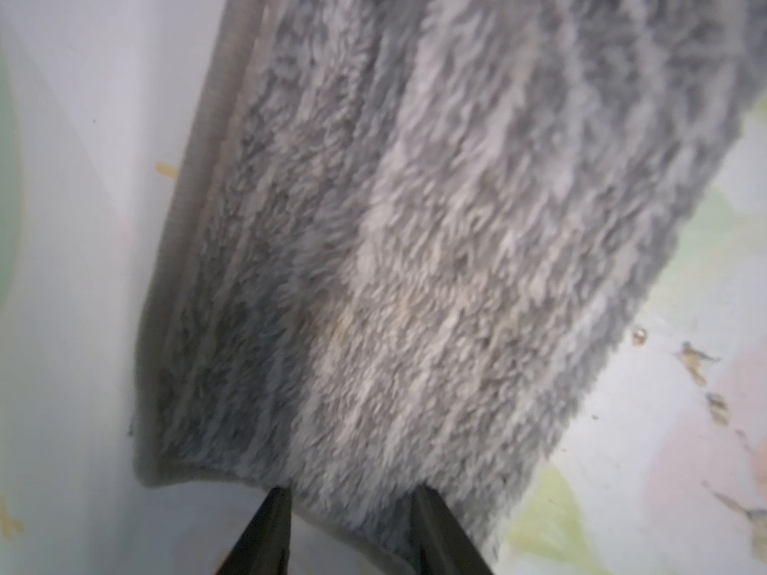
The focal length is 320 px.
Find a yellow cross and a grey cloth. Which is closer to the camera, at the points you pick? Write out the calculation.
Yellow cross: at (11, 525), depth ≈ 14.7 cm
Grey cloth: at (407, 342), depth ≈ 8.5 cm
Compare the depths: 8.5 < 14.7
Closer: grey cloth
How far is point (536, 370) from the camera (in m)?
0.081
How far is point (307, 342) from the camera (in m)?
0.092
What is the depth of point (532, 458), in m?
0.084
